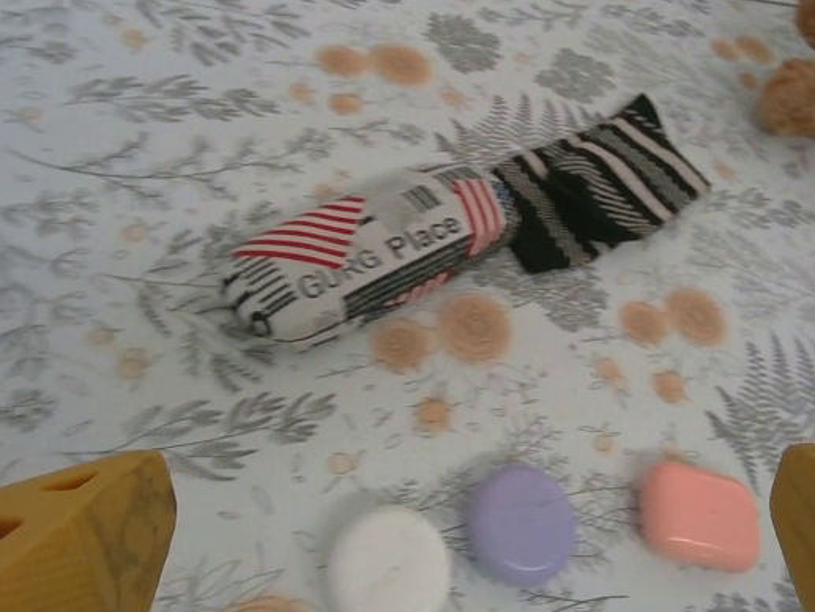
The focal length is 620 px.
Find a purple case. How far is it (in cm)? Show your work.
Position in the image: (522, 522)
Endpoints: (487, 480), (557, 573)
Size in the image = √((557 - 487)² + (573 - 480)²) = 116 px
True size ≈ 4.7 cm
Distance from the camera = focal length × true size / size in the image = 620 × 4.7 / 116 = 25.1 cm
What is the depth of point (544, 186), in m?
0.39
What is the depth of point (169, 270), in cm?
29.5
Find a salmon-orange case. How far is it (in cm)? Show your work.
Position in the image: (699, 514)
Endpoints: (638, 504), (759, 528)
Size in the image = √((759 - 638)² + (528 - 504)²) = 123 px
True size ≈ 6.0 cm
Distance from the camera = focal length × true size / size in the image = 620 × 6.0 / 123 = 30.2 cm
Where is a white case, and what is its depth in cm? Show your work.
Position in the image: (388, 565)
Endpoints: (328, 566), (451, 566)
Size in the image = 451 - 328 = 123 px
True size ≈ 4.9 cm
Distance from the camera = focal length × true size / size in the image = 620 × 4.9 / 123 = 24.7 cm
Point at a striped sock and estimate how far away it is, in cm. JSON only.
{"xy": [451, 242], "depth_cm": 31.3}
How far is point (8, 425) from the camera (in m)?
0.24
